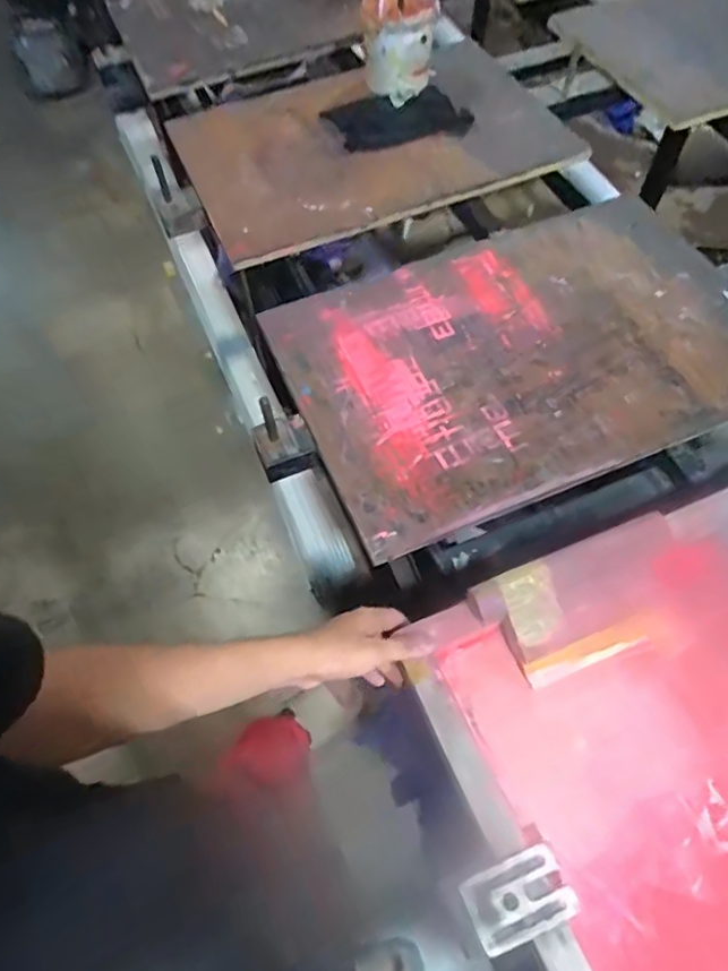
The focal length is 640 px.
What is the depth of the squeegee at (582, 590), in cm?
59.6
